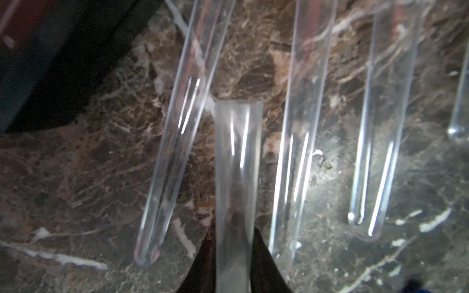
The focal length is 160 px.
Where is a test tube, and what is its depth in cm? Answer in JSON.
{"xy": [398, 18], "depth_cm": 7.3}
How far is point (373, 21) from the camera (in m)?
0.07
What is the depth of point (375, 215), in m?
0.09
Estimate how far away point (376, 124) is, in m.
0.08
